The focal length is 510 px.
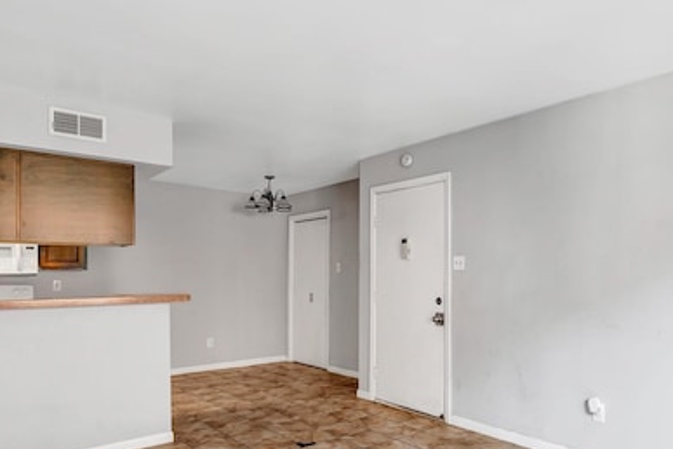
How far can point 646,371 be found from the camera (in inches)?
115

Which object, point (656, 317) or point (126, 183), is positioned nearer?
point (656, 317)

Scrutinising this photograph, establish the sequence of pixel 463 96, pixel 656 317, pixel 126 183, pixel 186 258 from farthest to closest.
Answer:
pixel 186 258
pixel 126 183
pixel 463 96
pixel 656 317

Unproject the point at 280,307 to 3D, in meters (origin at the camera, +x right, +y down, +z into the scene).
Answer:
(-0.78, 1.21, 7.34)

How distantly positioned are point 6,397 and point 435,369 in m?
3.15

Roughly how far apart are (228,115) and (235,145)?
0.85 m

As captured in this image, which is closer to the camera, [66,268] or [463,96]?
[463,96]

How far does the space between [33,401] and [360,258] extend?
9.92ft

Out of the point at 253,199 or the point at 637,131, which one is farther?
the point at 253,199

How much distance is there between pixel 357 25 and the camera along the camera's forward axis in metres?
2.53

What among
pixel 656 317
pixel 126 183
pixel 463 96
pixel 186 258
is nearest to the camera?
pixel 656 317

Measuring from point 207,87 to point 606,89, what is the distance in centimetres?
260

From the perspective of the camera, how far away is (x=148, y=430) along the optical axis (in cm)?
384

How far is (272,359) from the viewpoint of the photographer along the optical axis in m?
7.20

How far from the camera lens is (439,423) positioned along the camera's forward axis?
164 inches

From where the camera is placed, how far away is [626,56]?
2.79m

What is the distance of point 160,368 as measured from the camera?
3.95 m

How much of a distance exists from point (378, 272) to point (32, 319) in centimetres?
290

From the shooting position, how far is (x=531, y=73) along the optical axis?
305 centimetres

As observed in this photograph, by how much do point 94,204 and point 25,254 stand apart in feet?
6.03

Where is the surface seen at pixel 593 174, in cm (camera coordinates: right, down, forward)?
(174, -33, 332)

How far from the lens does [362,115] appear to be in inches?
154

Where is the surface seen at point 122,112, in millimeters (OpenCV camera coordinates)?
(-1553, -810, 3917)
